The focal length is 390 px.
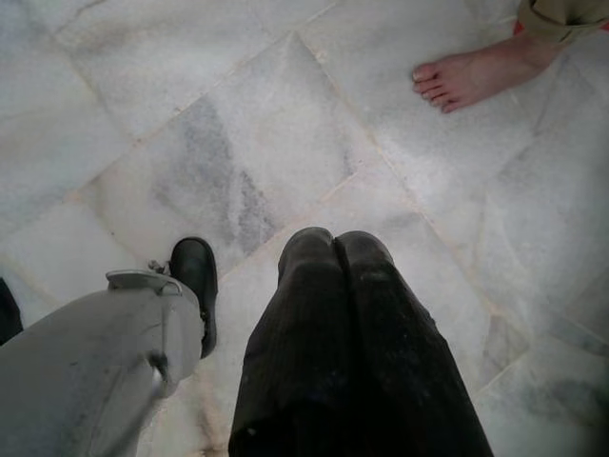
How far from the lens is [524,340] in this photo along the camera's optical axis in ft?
2.307

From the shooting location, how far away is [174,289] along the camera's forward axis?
303 mm

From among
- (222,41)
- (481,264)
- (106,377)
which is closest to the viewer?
(106,377)

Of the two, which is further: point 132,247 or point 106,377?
point 132,247

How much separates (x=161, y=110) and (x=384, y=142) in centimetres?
35.9

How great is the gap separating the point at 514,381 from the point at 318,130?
57.8 centimetres

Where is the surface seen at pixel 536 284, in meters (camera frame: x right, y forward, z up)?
(0.428, 0.696, -0.106)

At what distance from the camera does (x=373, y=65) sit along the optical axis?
624 mm

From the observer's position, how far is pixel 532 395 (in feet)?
2.356

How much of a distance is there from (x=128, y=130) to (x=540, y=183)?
2.294ft

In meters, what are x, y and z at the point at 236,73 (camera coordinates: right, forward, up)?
(-0.099, 0.605, 0.237)

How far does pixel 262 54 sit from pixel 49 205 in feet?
1.316

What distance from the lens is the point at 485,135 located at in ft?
2.165

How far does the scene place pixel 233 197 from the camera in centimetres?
62.3

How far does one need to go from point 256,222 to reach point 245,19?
1.035 feet

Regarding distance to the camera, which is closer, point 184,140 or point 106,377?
point 106,377

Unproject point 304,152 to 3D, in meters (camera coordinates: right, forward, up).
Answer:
(0.008, 0.627, 0.117)

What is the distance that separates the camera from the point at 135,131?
599 mm

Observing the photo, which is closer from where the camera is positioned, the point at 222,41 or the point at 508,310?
the point at 222,41

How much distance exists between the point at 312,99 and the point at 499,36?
13.25 inches

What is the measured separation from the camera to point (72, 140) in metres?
0.593

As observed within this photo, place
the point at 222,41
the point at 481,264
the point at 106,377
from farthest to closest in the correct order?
the point at 481,264
the point at 222,41
the point at 106,377

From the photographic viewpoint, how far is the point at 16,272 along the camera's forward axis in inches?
23.99
